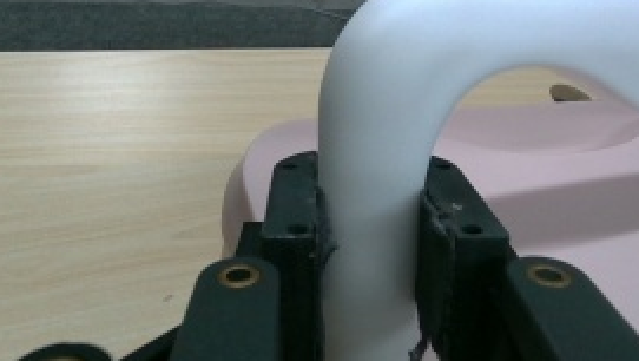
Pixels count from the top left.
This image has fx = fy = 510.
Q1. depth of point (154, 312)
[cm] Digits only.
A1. 25.6

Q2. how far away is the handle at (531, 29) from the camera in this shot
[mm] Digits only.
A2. 83

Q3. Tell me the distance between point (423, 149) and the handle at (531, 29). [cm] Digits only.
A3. 2.6

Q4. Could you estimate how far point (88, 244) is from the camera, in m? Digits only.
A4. 0.270

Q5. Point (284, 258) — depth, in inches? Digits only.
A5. 3.0

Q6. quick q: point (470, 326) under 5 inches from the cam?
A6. yes

